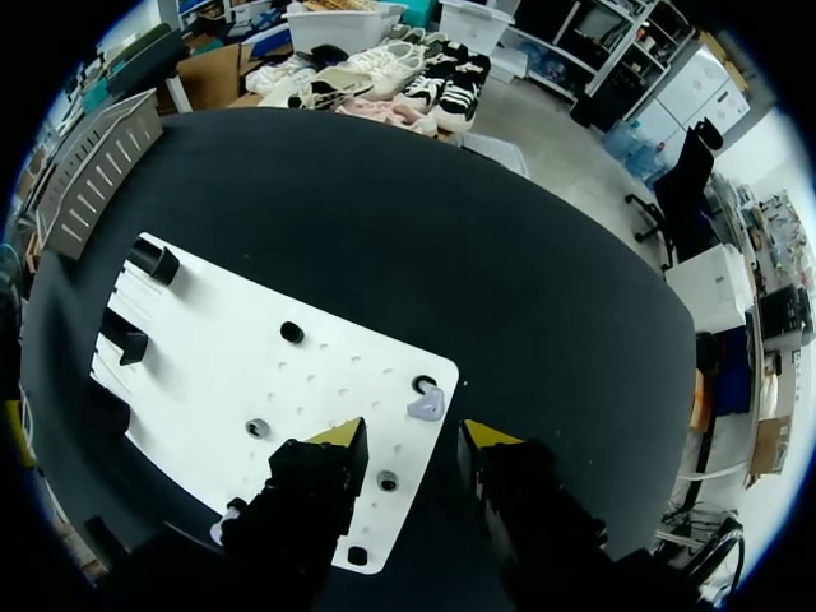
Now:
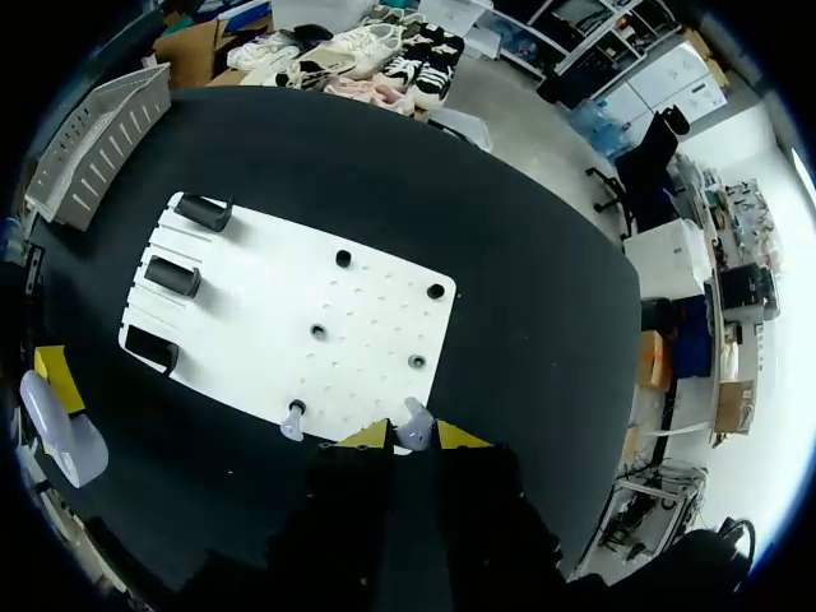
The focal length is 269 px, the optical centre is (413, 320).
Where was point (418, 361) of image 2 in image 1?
[390, 483]
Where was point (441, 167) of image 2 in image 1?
[450, 194]
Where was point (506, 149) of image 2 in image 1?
[545, 178]
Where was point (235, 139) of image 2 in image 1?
[206, 170]
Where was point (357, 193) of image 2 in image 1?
[328, 234]
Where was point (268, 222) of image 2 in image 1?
[217, 277]
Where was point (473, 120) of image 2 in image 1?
[508, 147]
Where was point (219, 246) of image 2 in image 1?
[168, 303]
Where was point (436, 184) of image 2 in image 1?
[441, 218]
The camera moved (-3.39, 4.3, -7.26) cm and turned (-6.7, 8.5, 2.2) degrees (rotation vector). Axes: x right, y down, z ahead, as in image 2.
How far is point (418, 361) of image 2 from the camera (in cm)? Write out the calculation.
In image 1: (390, 483)
Lens distortion: too large to triangulate
Estimated depth ≈ 21.3 cm
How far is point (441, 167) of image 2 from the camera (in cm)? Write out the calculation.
In image 1: (450, 194)
Lens distortion: too large to triangulate
Estimated depth ≈ 26.1 cm
